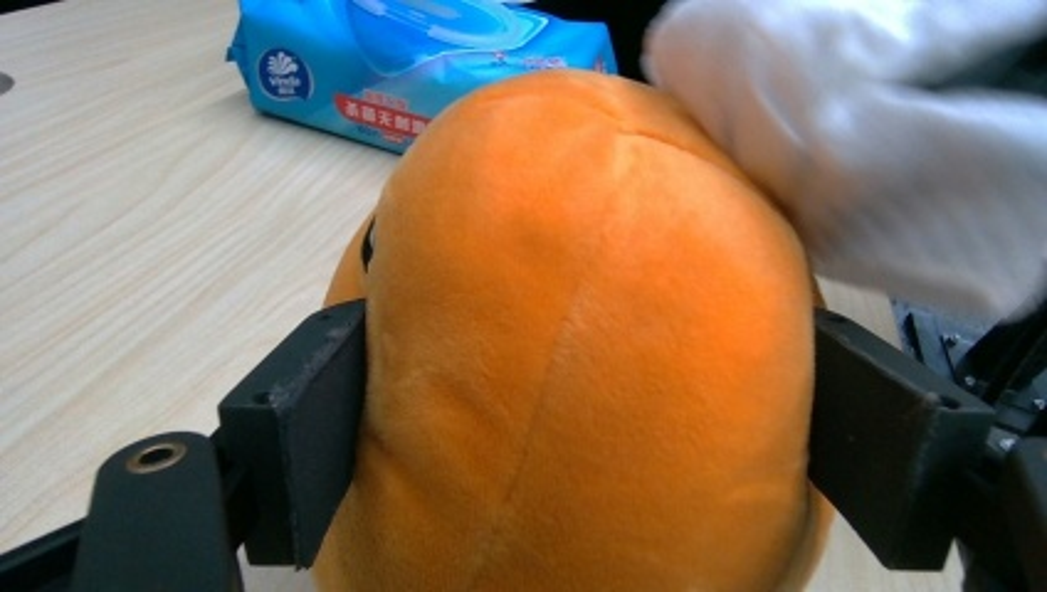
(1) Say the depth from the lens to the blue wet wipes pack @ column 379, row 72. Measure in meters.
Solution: approximately 0.275 meters
